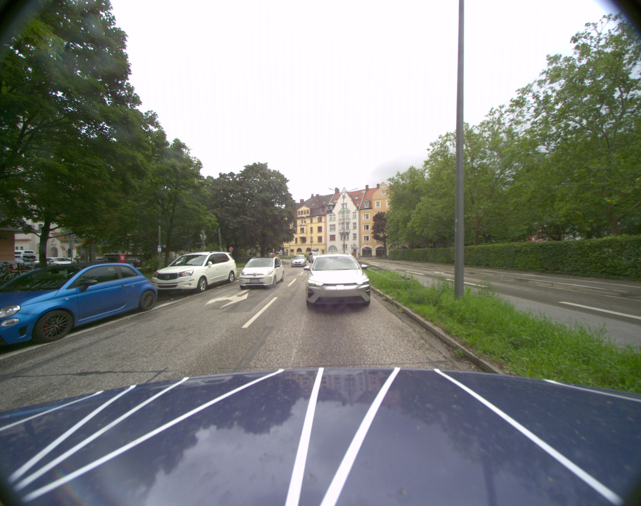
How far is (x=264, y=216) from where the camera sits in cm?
3832

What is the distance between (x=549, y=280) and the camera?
11.4m

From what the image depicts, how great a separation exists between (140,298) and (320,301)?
5170mm

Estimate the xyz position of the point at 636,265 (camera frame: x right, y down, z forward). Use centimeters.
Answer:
(1367, 42, 977)

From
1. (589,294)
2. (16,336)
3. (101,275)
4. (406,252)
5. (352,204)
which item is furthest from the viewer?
(352,204)

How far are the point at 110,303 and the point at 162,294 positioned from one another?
3576mm

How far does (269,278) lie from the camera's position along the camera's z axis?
33.3 feet

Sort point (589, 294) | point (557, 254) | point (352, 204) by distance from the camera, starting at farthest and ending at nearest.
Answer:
point (352, 204) > point (557, 254) > point (589, 294)

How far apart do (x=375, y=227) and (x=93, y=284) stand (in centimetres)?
6012

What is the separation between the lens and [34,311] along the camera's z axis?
4.10 metres

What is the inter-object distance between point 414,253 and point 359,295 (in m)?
29.6

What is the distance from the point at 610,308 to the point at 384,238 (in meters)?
58.3

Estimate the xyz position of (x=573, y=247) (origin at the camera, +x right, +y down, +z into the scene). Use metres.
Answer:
(13.37, -0.44, 11.96)

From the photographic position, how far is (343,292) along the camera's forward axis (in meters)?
5.49

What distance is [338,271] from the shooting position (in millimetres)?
7866

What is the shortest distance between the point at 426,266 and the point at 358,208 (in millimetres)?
53458

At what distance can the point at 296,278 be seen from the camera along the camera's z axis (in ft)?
50.8

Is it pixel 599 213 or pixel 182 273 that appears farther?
pixel 599 213

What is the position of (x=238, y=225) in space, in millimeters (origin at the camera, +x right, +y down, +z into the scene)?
(-11006, -3968, 29718)

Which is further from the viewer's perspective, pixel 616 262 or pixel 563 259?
pixel 563 259

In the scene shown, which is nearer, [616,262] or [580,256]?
[616,262]

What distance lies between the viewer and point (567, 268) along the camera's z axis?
12366 mm

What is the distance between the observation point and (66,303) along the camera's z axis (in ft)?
15.0
